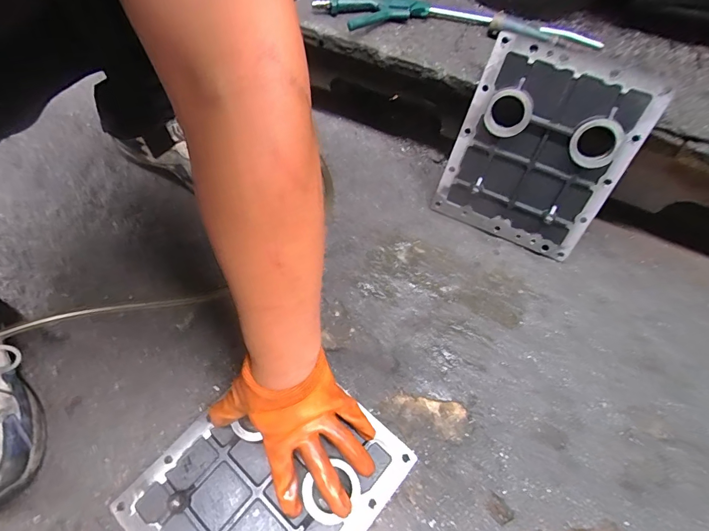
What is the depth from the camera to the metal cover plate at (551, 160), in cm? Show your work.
Edges: (592, 52), (513, 243)
Actual size across the view: about 29.0 cm
Size in the image = sqrt((592 - 513)^2 + (243 - 52)^2) = 207 px
Focal length: about 400 px
Distance = focal length * actual size / size in the image = 400 * 29.0 / 207 = 56.0 cm
